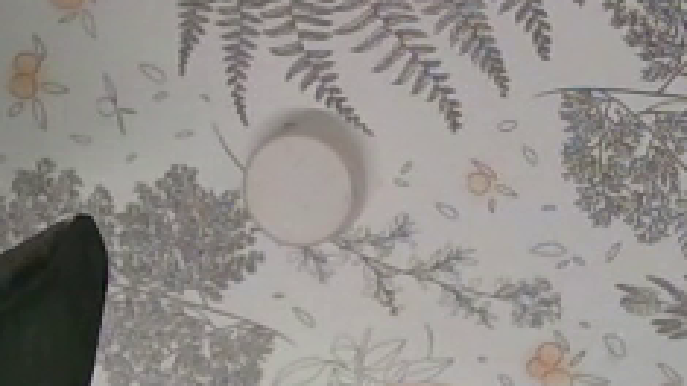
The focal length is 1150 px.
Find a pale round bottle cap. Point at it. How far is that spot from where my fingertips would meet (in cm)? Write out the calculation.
Where the fingertips would meet: at (413, 251), depth ~ 14.9 cm
Pale round bottle cap: at (299, 182), depth ~ 38.0 cm
Forward = object depth - fingertip depth = 38.0 - 14.9 = 23.1 cm
Right of the fingertips ~ -4.0 cm
Down from the fingertips ~ 0.7 cm
Total distance = sqrt(forward**2 + right**2 + down**2) = sqrt(23.1**2 + (-4.0)**2 + 0.7**2) = 23.5 cm
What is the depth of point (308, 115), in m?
0.39
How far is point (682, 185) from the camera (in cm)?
37.3
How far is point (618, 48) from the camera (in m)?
0.37
